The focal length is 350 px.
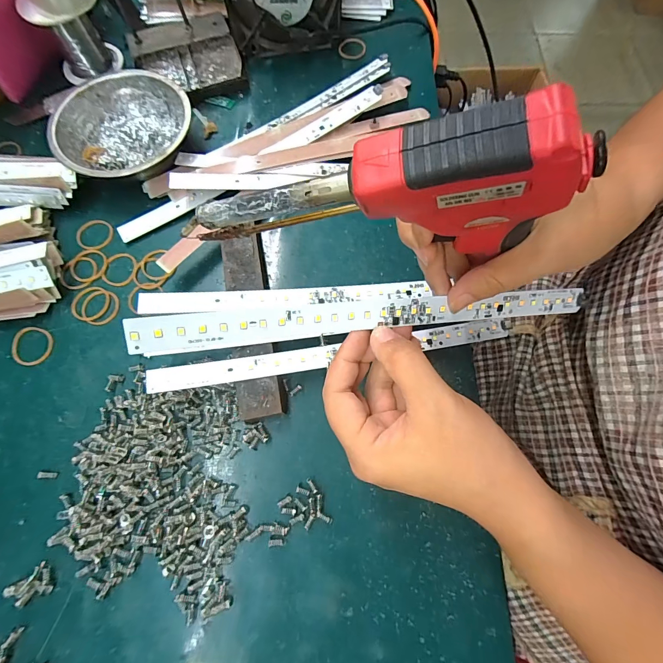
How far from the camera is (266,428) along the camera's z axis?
0.891 feet

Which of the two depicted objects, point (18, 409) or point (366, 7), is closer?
point (18, 409)

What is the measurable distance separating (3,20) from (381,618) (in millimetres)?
600

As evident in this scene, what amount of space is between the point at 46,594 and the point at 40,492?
0.218ft

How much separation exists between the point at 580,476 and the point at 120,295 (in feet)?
1.34

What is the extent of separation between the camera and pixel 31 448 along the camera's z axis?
0.27m

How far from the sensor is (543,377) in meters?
0.29

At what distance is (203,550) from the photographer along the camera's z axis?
0.24m

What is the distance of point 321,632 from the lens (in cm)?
23.0

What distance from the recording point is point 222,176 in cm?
32.0

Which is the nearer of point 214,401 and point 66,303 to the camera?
point 214,401

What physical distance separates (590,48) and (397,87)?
173.0 cm

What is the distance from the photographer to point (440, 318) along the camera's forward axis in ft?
0.71

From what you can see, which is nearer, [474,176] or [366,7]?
[474,176]

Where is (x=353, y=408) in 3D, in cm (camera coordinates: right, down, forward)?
(1.2, 4.4, 19.5)

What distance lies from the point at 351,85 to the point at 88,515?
45.4cm

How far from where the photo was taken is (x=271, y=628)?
9.04 inches

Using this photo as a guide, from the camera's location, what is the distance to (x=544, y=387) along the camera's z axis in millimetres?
289

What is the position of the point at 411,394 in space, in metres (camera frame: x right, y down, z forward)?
(0.041, 0.032, 0.177)

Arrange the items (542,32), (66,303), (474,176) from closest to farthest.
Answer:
(474,176) → (66,303) → (542,32)

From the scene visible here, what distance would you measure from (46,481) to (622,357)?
0.40 meters

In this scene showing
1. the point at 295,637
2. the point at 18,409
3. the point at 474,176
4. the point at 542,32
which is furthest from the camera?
the point at 542,32

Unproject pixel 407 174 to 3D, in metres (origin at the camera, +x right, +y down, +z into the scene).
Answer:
(0.029, -0.061, 0.135)
